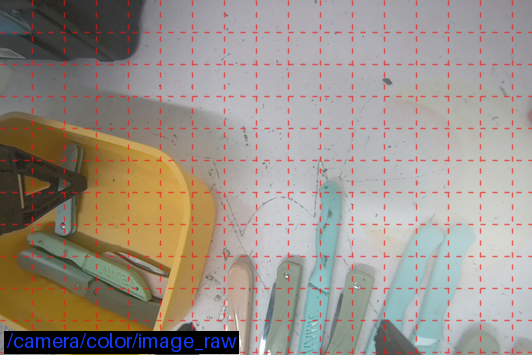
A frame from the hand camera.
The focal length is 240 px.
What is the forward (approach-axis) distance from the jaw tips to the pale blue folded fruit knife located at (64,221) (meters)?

0.161 m

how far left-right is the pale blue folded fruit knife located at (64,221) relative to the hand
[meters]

Left: 0.238 m

